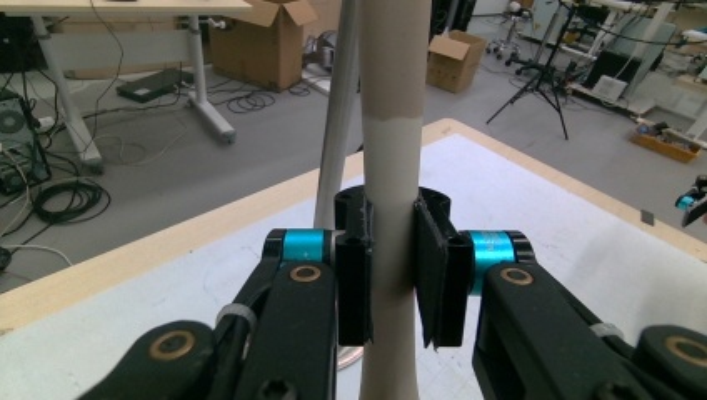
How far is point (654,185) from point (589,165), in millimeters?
The distance is about 389 mm.
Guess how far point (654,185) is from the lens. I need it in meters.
About 2.237 m.
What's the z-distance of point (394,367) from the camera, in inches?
4.3 in from the camera.
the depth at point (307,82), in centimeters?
About 252.7 cm from the camera.
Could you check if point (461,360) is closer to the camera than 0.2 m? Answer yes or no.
No
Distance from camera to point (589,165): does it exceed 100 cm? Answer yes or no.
Yes
